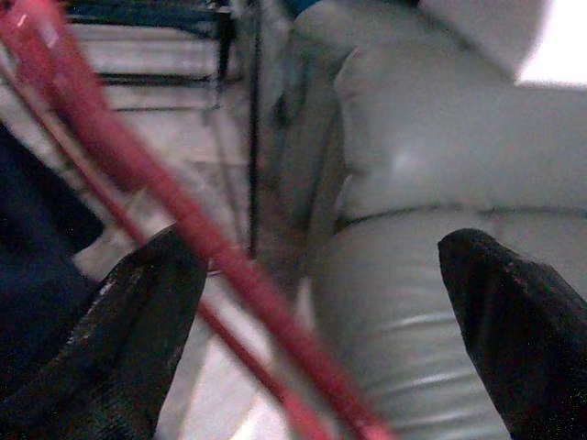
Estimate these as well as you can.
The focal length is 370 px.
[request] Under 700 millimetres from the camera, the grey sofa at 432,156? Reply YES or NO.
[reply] YES
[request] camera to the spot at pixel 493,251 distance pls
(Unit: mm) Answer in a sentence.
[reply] The spot at pixel 493,251 sits 80 millimetres from the camera.
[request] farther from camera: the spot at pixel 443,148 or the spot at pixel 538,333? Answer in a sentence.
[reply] Between the spot at pixel 538,333 and the spot at pixel 443,148, the one that lies farther from the camera is the spot at pixel 443,148.
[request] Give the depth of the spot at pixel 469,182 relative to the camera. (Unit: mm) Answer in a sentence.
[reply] In this image, the depth of the spot at pixel 469,182 is roughly 499 millimetres.
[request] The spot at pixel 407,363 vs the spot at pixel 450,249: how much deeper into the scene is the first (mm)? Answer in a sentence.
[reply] The extra depth of the spot at pixel 407,363 over the spot at pixel 450,249 is 308 millimetres.
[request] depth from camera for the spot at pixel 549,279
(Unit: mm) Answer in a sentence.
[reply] In camera coordinates, the spot at pixel 549,279 has a depth of 70 millimetres.
